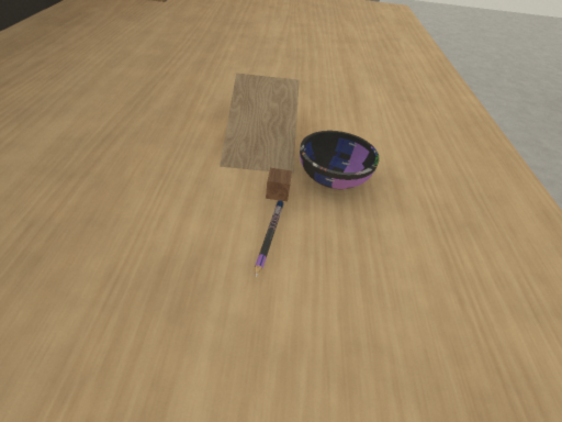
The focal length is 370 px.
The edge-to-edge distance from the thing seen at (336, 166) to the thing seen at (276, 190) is 1.8 cm.
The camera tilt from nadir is 48 degrees.
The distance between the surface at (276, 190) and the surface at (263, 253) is 9.6 cm.
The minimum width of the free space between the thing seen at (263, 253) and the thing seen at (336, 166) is 5.1 cm.
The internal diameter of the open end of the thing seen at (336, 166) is 9.3 cm.
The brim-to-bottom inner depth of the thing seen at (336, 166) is 3.6 cm.
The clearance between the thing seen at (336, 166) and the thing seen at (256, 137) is 1.6 cm.
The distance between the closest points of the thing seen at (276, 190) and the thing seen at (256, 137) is 2.9 cm.
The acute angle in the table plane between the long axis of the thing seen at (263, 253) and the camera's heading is 7 degrees.
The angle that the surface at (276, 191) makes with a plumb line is 0 degrees.
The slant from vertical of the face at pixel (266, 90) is 70 degrees.
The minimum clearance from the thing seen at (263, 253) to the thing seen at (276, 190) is 0.8 cm.
